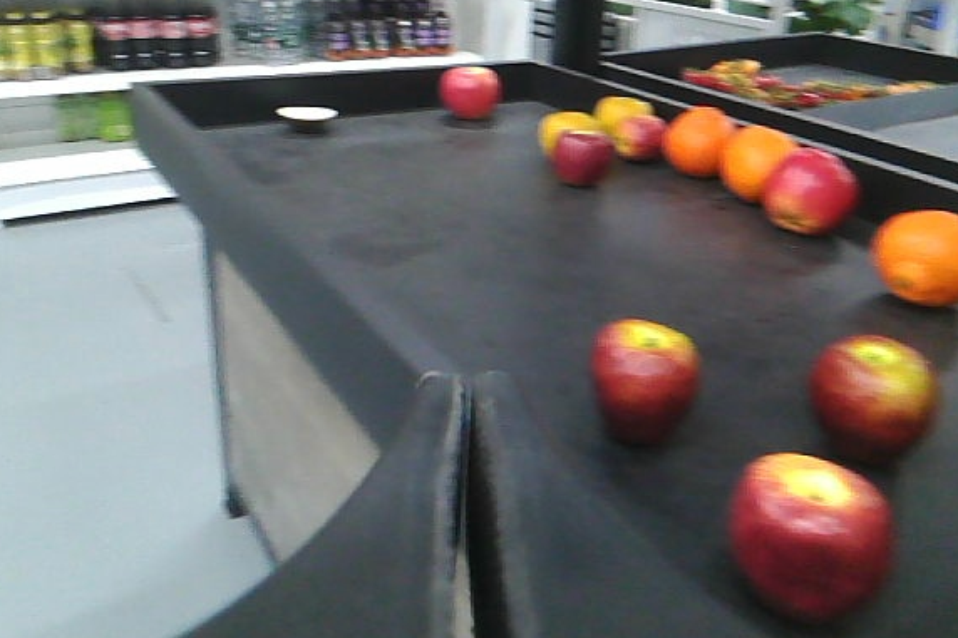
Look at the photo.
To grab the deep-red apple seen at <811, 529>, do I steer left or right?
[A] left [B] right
[B]
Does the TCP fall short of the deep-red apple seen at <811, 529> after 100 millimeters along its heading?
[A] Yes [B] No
[A]
